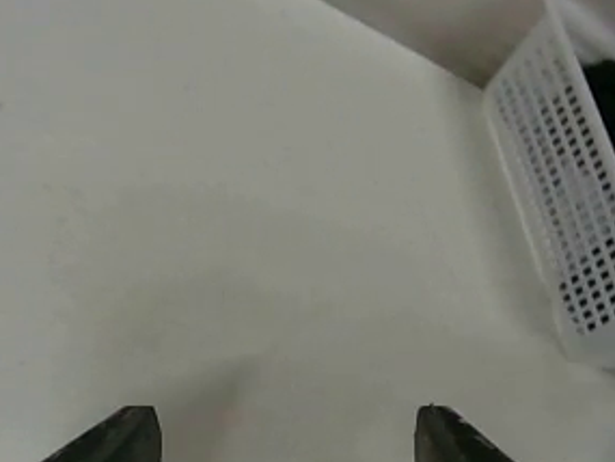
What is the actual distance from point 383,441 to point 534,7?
0.464 m

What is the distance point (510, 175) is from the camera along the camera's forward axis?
759 mm

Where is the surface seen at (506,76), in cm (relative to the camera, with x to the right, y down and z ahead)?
(17.8, -13.6, 77.5)

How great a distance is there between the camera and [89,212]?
0.401 meters

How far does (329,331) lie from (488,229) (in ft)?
0.825

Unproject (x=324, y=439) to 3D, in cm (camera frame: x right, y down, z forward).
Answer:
(0.9, 11.0, 43.6)

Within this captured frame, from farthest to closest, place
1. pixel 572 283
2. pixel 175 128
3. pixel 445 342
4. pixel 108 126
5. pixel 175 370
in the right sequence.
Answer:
pixel 572 283 → pixel 445 342 → pixel 175 128 → pixel 108 126 → pixel 175 370

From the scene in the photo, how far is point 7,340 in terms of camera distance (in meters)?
0.338

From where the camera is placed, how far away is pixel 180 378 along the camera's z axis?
15.35 inches

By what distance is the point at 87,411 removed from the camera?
0.346 meters

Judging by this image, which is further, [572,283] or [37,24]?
[572,283]

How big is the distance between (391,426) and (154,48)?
256 mm

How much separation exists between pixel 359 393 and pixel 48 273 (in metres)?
0.193

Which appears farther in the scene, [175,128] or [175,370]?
[175,128]

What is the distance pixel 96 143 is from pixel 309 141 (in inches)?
6.85

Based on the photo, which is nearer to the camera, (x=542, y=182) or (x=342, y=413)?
(x=342, y=413)

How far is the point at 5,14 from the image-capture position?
1.401ft

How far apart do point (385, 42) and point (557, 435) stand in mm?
344

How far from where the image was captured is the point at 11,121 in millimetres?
396

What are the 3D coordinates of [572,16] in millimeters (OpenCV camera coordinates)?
(234, -187, 765)

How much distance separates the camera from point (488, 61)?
0.802 metres

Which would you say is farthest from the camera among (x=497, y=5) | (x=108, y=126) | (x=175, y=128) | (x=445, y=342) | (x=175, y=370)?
(x=497, y=5)

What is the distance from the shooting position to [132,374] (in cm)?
37.2
